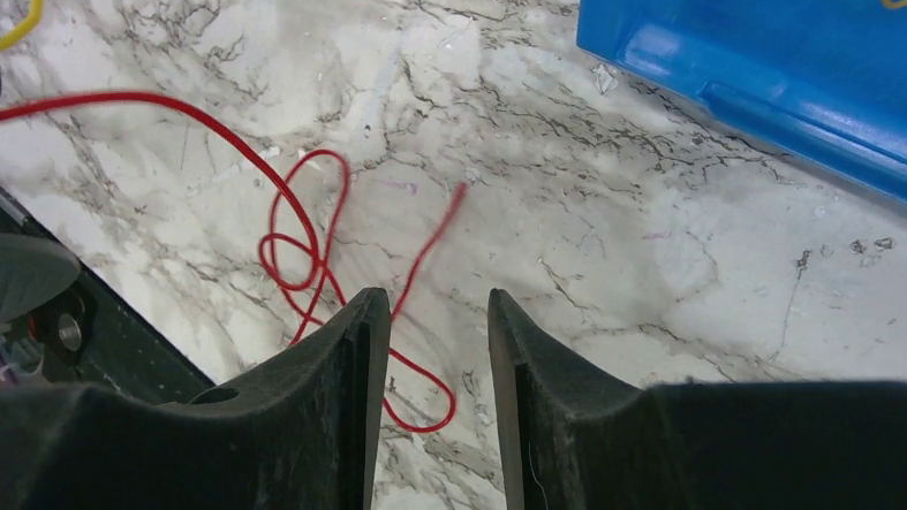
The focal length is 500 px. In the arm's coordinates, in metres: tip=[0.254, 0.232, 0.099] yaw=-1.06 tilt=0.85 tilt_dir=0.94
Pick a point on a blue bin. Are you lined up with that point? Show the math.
Blue bin: pixel (769, 37)
Going straight down, the gripper lands at: (525, 258)
Gap right in the picture ~ 0.088 m
Gap up in the picture ~ 0.082 m
Picture right, in the arm's axes = (cos(yaw), sin(yaw)) = (cos(-1.06), sin(-1.06)) = (0.489, -0.872)
Picture up, in the arm's axes = (-sin(yaw), cos(yaw)) = (0.872, 0.489)
Move = gap right * picture right + gap up * picture up = 0.088 * (0.489, -0.872) + 0.082 * (0.872, 0.489) = (0.115, -0.037) m
Goal = tip + move = (0.254, 0.232) + (0.115, -0.037) = (0.369, 0.195) m
Distance to move = sqrt(0.115**2 + (-0.037)**2) = 0.121 m
Lined up (within 0.02 m)? 0.121 >= 0.02, so no
